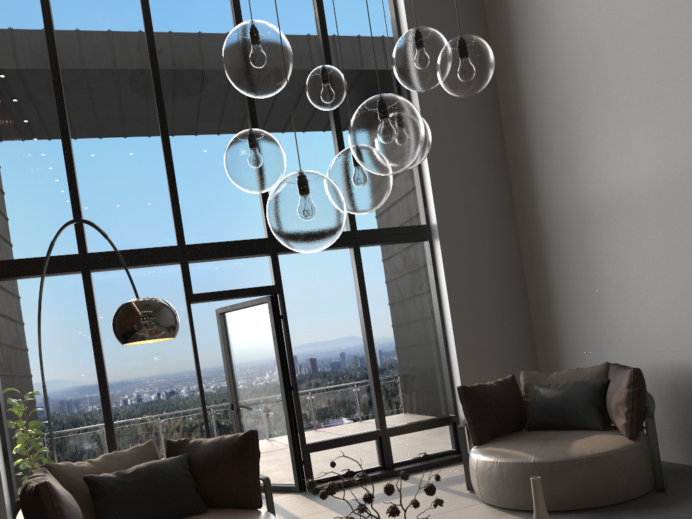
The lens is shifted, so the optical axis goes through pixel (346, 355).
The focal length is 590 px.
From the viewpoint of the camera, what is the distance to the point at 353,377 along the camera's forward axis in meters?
6.08

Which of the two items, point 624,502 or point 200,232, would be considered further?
point 200,232

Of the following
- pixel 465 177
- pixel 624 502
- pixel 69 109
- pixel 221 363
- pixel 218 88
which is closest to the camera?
pixel 624 502

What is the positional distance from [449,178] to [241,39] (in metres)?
4.60

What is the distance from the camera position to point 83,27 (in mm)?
5441

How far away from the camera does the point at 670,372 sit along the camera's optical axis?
4.77 meters

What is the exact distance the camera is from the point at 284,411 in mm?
5845

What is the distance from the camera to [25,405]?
5.17m

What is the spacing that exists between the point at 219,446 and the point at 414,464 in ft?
8.89

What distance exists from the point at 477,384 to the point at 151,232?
330 centimetres

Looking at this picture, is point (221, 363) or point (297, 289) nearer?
point (297, 289)

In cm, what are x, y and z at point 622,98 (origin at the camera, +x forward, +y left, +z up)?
(483, -226, 210)

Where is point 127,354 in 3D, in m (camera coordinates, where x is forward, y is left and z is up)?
(5.44, 2.01, 0.01)

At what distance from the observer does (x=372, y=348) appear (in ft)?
19.8

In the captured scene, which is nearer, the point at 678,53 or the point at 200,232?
the point at 678,53

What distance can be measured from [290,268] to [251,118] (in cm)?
149

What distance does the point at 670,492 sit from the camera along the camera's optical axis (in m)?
4.10

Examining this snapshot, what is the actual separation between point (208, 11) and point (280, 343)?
3.32 m

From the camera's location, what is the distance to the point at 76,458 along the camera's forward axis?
17.3ft

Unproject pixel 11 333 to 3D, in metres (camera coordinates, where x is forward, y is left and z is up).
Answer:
(5.16, 2.92, 0.19)

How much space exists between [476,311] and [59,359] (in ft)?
13.3

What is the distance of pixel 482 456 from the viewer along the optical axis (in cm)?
445

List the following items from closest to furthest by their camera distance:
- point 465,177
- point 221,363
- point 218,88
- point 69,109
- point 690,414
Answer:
point 690,414 < point 69,109 < point 218,88 < point 465,177 < point 221,363
